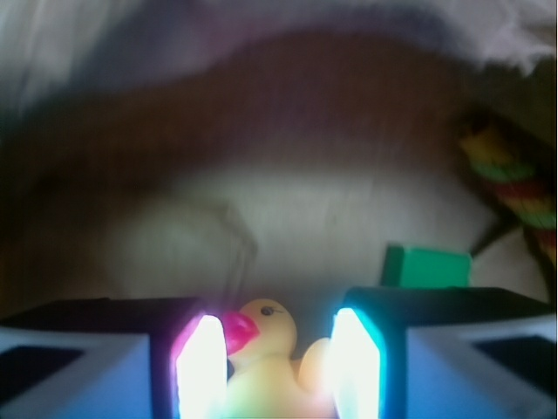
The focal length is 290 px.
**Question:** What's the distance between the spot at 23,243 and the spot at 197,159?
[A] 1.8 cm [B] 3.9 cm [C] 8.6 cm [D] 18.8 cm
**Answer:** C

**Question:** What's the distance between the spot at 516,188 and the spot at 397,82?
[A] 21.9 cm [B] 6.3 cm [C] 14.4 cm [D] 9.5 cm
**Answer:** B

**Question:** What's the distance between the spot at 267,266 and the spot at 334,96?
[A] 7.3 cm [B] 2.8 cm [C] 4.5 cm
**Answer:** A

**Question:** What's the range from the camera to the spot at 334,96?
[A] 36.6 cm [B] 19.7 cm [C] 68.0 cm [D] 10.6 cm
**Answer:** D

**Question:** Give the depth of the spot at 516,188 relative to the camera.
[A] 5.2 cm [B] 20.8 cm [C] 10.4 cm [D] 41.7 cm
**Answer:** C

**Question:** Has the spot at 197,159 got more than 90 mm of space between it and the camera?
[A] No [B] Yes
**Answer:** B

